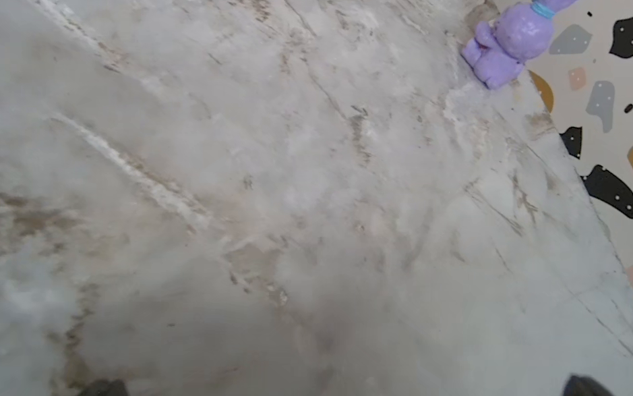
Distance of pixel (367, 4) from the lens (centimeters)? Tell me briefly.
About 28.9cm from the camera.
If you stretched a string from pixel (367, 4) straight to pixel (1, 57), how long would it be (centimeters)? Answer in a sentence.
My estimate is 20.3cm.
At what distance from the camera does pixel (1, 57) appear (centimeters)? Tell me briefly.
Looks like 17.7cm.
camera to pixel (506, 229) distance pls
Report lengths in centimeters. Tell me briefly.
24.2cm.
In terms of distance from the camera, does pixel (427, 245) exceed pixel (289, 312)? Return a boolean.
true
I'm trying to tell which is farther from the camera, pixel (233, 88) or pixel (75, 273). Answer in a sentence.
My answer is pixel (233, 88).
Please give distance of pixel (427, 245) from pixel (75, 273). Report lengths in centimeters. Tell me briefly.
roughly 14.3cm
